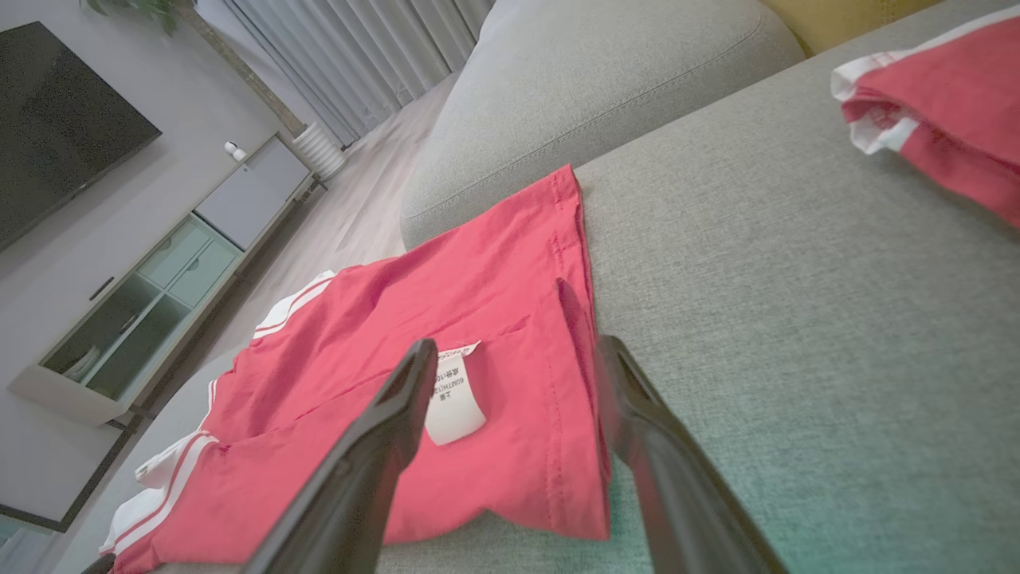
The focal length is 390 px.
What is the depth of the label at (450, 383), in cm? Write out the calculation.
True span ≈ 3.7 cm
Edge pixels: (448, 351), (456, 439)
Span in the image = √((456 - 448)² + (439 - 351)²) = 88 px
Distance = focal length × true span / span in the image = 390 × 3.7 / 88 = 16.4 cm
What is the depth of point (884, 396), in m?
0.109
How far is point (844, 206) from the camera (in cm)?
15.2
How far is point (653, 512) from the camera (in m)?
0.069
